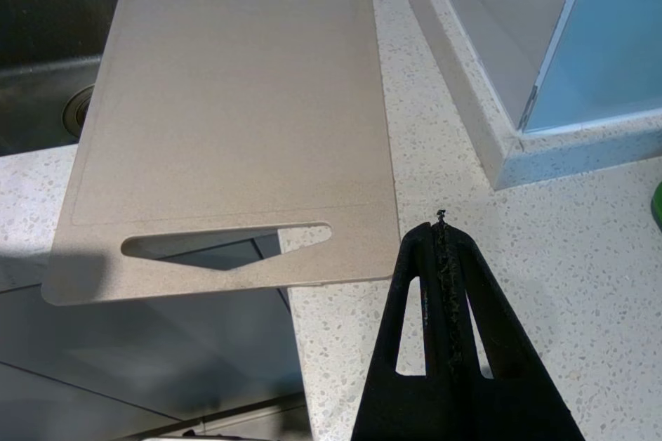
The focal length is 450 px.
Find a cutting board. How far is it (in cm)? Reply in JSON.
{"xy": [234, 141], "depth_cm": 37.4}
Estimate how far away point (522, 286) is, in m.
0.326
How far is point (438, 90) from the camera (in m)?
0.415
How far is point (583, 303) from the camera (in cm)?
32.4
